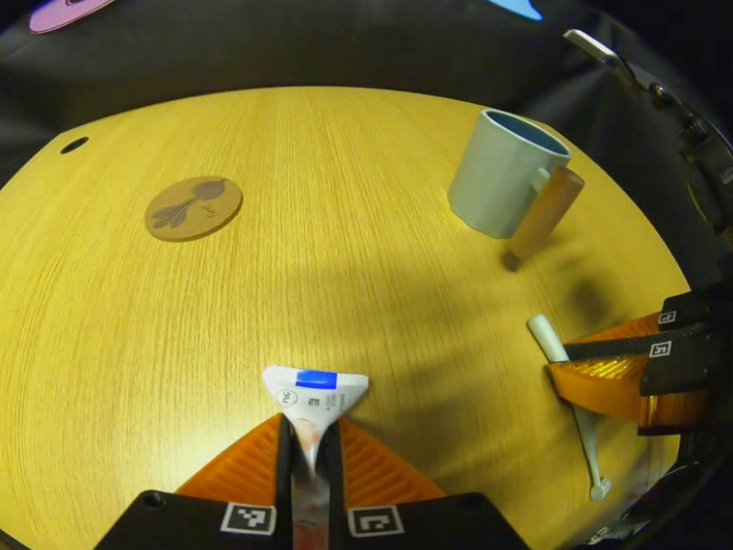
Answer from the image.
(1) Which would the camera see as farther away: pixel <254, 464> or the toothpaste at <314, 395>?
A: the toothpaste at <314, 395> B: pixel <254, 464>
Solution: A
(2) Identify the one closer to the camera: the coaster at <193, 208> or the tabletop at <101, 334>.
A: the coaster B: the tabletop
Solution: B
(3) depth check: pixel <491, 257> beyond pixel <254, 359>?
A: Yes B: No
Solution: A
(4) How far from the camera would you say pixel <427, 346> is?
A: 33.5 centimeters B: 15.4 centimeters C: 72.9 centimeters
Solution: B
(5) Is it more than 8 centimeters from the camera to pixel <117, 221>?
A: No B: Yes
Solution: B
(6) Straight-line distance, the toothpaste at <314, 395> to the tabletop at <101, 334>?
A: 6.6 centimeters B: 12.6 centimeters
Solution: B
